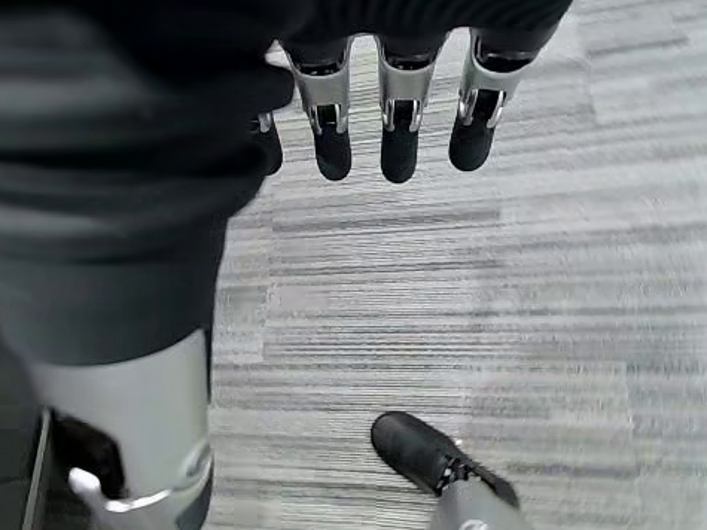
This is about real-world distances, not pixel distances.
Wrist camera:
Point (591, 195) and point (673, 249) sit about 11.4 cm from each other.
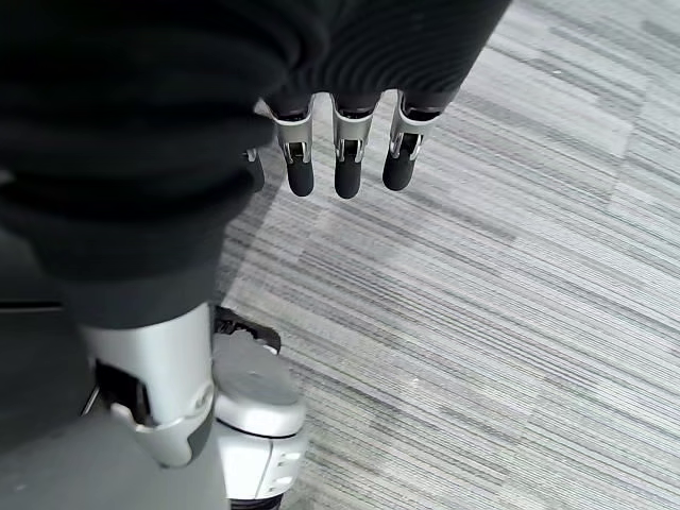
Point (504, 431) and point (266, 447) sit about 45.3 cm from each other.
